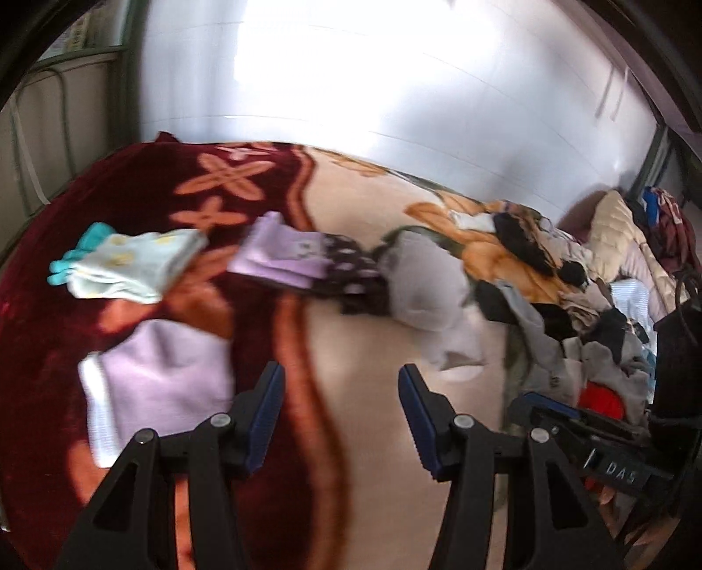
| viewer distance to the lilac sock at <162, 377> | 15.0 centimetres |
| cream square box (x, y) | no cream square box visible |
